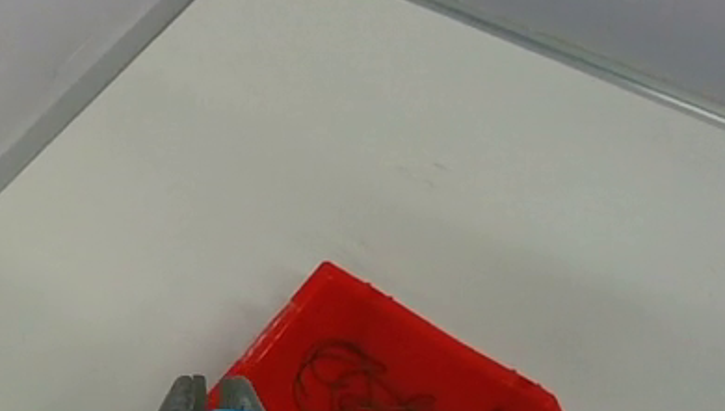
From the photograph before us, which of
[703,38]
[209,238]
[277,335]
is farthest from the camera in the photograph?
[703,38]

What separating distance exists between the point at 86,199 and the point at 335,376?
219mm

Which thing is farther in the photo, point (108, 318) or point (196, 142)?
point (196, 142)

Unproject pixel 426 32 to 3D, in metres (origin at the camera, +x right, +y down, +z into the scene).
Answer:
(0.048, -0.139, 0.691)

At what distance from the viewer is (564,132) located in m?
0.640

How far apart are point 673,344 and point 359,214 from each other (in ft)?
0.707

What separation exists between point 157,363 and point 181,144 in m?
0.180

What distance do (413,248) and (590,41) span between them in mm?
302

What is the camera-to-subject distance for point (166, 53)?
64.2 cm

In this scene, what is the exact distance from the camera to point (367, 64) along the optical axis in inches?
25.98

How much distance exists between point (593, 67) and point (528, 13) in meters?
0.086

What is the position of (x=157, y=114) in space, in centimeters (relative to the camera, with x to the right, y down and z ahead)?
(-15.6, -6.9, 60.0)

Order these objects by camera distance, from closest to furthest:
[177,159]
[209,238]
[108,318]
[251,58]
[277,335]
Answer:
[277,335]
[108,318]
[209,238]
[177,159]
[251,58]

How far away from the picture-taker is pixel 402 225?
567 mm

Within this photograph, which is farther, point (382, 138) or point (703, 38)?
point (703, 38)

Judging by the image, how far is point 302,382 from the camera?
18.32 inches

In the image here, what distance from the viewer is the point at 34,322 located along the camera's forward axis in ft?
1.575

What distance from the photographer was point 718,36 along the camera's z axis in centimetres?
70.7

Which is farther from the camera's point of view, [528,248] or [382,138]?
[382,138]

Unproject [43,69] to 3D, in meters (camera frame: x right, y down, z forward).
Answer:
(-0.237, -0.102, 0.580)

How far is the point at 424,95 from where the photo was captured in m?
0.646

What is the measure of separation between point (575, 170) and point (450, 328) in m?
0.170

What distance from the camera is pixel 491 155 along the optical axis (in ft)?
2.024
